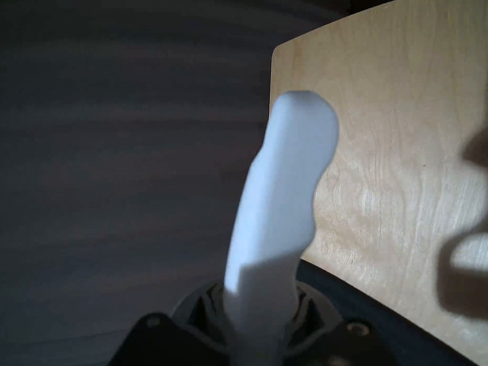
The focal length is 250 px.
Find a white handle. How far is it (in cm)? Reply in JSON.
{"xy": [274, 226], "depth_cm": 8.2}
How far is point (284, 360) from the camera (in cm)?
6.7
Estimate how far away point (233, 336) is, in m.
0.081
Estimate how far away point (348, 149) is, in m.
0.296
